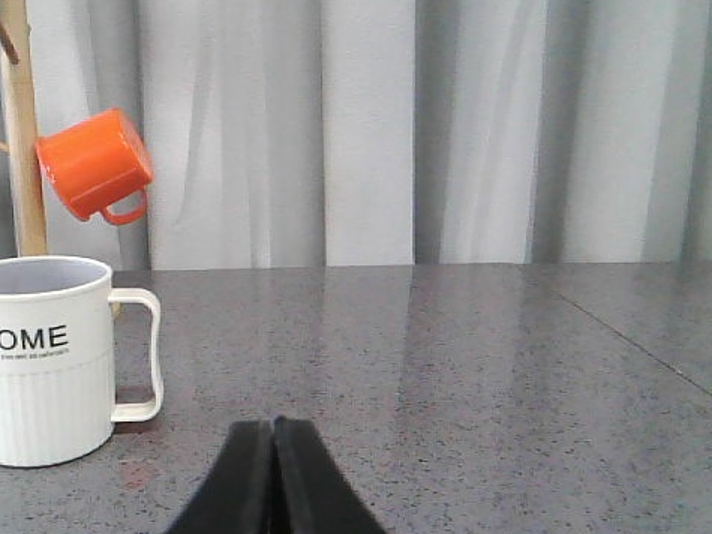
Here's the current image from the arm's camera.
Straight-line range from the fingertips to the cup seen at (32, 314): 27.6 cm.
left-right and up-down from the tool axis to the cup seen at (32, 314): Left 12.1 cm, down 6.5 cm.
